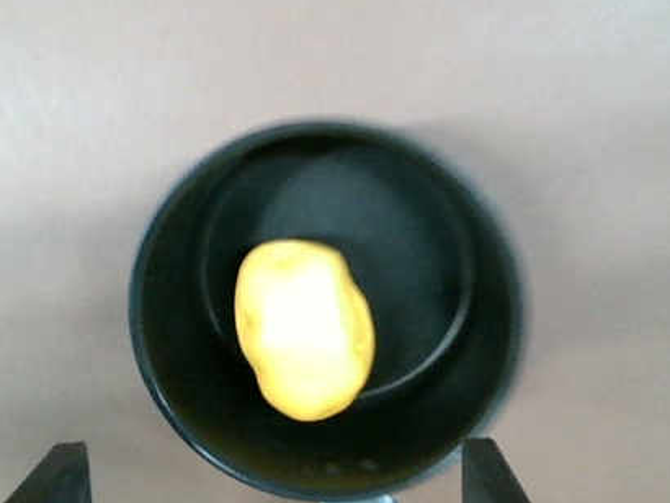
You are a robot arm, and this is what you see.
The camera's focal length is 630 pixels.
Measured from the camera, the spot at <254, 235> is 0.339 m away.
The spot at <643, 121> is at a depth of 0.320 m.
The real-world distance between the spot at <643, 121> and the spot at <67, 361> is approximately 0.340 m.
The distance from the camera to the spot at <257, 322> comes out to 0.303 m.
The z-distance from the camera to the spot at <22, 144> is 0.342 m.
The depth of the spot at <275, 206> is 0.336 m.
In this image, the depth of the spot at <267, 111> is roughly 0.328 m.
In camera coordinates, the spot at <67, 361> has a depth of 0.366 m.
